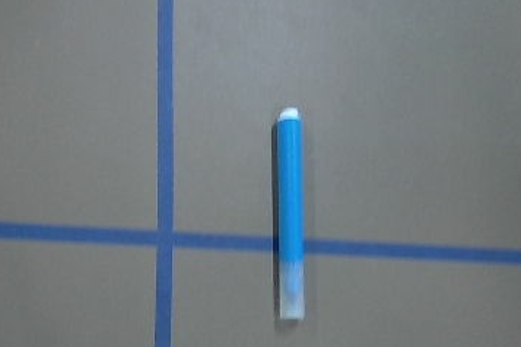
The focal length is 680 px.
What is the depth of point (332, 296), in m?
0.44
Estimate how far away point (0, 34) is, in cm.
42.5
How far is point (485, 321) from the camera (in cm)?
45.4
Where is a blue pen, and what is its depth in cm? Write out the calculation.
Position in the image: (289, 120)
Opposite edges: (289, 108), (291, 318)
Size in the image = sqrt((291 - 289)^2 + (318 - 108)^2) = 210 px
Actual size: about 13.6 cm
Distance = focal length * actual size / size in the image = 680 * 13.6 / 210 = 44.0 cm
